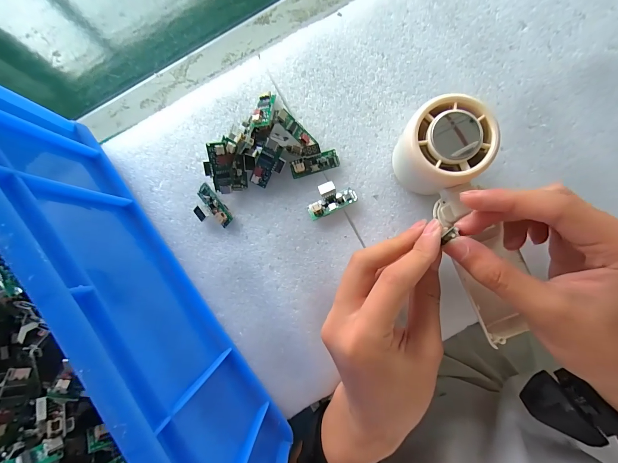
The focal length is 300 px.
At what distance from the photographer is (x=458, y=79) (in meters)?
0.237

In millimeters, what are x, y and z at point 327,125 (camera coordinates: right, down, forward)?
(15, -86, 242)

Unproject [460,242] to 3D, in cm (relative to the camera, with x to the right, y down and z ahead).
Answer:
(9.2, 0.7, 18.0)

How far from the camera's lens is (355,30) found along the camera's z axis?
0.808ft

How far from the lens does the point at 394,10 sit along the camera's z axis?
24.6cm

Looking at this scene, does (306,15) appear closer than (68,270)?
No

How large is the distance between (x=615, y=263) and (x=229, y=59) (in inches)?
12.71

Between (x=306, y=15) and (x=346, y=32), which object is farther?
(x=306, y=15)

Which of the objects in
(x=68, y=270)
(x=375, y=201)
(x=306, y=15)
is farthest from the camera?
(x=306, y=15)

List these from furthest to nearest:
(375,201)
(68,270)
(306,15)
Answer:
(306,15), (375,201), (68,270)

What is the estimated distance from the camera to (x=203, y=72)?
0.941 feet

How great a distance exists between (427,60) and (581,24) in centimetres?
12.6

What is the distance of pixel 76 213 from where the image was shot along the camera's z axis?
195mm

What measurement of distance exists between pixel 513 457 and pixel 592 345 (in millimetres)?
107

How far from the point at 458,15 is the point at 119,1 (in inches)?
13.00

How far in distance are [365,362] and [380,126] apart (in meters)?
0.177

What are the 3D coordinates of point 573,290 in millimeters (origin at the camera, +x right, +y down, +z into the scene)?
(142, 32, 159)

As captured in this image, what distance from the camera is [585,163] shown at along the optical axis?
0.750 ft

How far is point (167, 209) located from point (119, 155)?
0.064 metres

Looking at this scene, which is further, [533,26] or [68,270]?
[533,26]

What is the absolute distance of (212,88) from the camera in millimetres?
251

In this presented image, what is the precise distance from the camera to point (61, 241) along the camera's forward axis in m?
0.147

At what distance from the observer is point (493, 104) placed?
23.4cm
